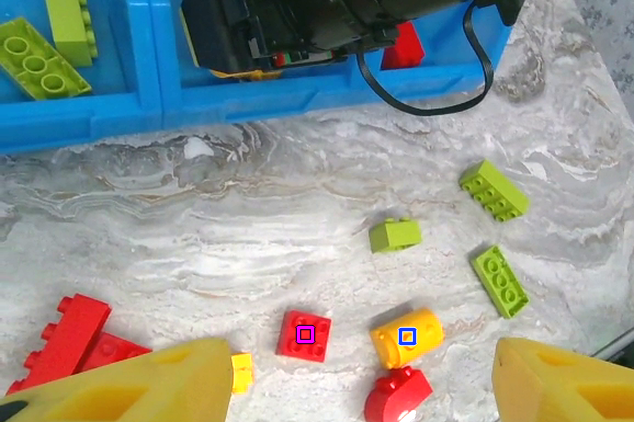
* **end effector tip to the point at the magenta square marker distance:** 22.6 centimeters
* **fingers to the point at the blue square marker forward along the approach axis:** 18.0 centimeters
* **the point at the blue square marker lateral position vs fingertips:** Right: 3.5 centimeters
